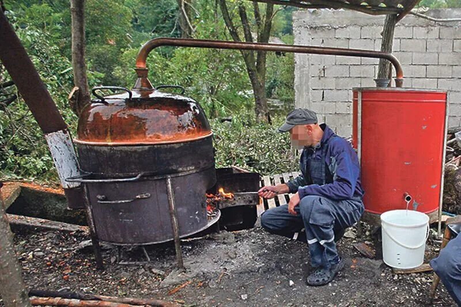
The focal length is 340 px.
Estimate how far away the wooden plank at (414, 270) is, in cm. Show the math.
Edges: (393, 272), (430, 267)
Actual size ≈ 32.2 cm
Apparent size = √((430 - 393)² + (272 - 267)²) = 37 px
Depth = focal length × actual size / apparent size = 340 × 32.2 / 37 = 295.9 cm
